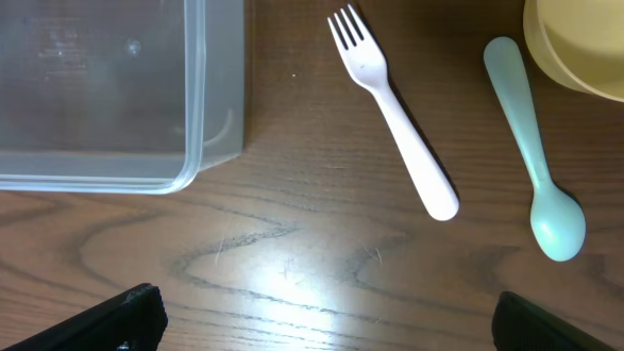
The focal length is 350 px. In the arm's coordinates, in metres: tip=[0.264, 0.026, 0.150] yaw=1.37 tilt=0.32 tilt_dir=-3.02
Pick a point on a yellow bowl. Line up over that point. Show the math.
Yellow bowl: at (596, 38)
Spot straight below the gripper: (347, 209)
Error right in the picture ≈ 0.159 m
Error up in the picture ≈ 0.117 m
Picture right, in the arm's axes = (cos(yaw), sin(yaw)) = (cos(1.37), sin(1.37)) = (0.199, 0.980)
Picture up, in the arm's axes = (-sin(yaw), cos(yaw)) = (-0.980, 0.199)
Move = error right * picture right + error up * picture up = 0.159 * (0.199, 0.980) + 0.117 * (-0.980, 0.199) = (-0.083, 0.179) m
New position = tip + move = (0.264, 0.026) + (-0.083, 0.179) = (0.181, 0.205) m
Distance to move = sqrt((-0.083)^2 + 0.179^2) = 0.197 m
Lined up before moving (within 0.02 m)? 0.197 >= 0.02, so no
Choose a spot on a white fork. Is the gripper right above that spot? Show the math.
White fork: at (360, 52)
Spot straight below the gripper: (347, 209)
Error right in the picture ≈ 0.008 m
Error up in the picture ≈ 0.111 m
Picture right, in the arm's axes = (cos(yaw), sin(yaw)) = (cos(1.37), sin(1.37)) = (0.199, 0.980)
Picture up, in the arm's axes = (-sin(yaw), cos(yaw)) = (-0.980, 0.199)
Move = error right * picture right + error up * picture up = 0.008 * (0.199, 0.980) + 0.111 * (-0.980, 0.199) = (-0.107, 0.030) m
New position = tip + move = (0.264, 0.026) + (-0.107, 0.030) = (0.157, 0.056) m
Distance to move = sqrt((-0.107)^2 + 0.030^2) = 0.111 m
Lined up (within 0.02 m)? 0.111 >= 0.02, so no
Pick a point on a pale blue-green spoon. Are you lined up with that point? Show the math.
Pale blue-green spoon: at (556, 214)
Spot straight below the gripper: (347, 209)
Error right in the picture ≈ 0.143 m
Error up in the picture ≈ 0.003 m
Picture right, in the arm's axes = (cos(yaw), sin(yaw)) = (cos(1.37), sin(1.37)) = (0.199, 0.980)
Picture up, in the arm's axes = (-sin(yaw), cos(yaw)) = (-0.980, 0.199)
Move = error right * picture right + error up * picture up = 0.143 * (0.199, 0.980) + 0.003 * (-0.980, 0.199) = (0.026, 0.141) m
New position = tip + move = (0.264, 0.026) + (0.026, 0.141) = (0.290, 0.167) m
Distance to move = sqrt(0.026^2 + 0.141^2) = 0.143 m
Lined up (within 0.02 m)? 0.143 >= 0.02, so no
